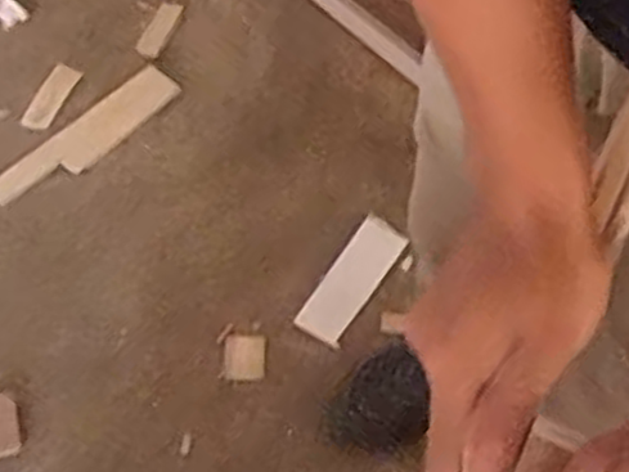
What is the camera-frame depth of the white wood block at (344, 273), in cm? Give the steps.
Edges: (391, 225), (311, 336)
Real size parallel to the image plane: about 19.6 cm
Apparent size = sqrt((391 - 311)^2 + (336 - 225)^2) = 137 px
Focal length: about 940 px
Distance from the camera = focal length * real size / apparent size = 940 * 19.6 / 137 = 134.5 cm
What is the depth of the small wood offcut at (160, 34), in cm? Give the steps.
Edges: (176, 2), (144, 59)
Real size parallel to the image plane: about 10.9 cm
Apparent size = sqrt((176 - 144)^2 + (59 - 2)^2) = 65 px
Distance from the camera = focal length * real size / apparent size = 940 * 10.9 / 65 = 157.6 cm
